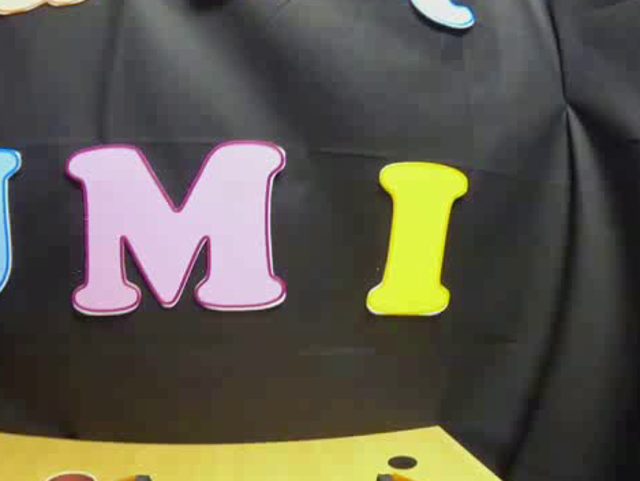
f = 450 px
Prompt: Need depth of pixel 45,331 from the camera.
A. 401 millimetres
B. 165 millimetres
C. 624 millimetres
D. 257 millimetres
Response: C

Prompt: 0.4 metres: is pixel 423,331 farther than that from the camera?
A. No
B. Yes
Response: B

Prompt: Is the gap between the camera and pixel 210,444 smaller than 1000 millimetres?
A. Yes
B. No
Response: A

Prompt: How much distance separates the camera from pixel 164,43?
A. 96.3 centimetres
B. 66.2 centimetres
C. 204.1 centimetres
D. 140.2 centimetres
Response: B

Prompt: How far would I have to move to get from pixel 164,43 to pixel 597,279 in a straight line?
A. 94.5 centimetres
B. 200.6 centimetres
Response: A

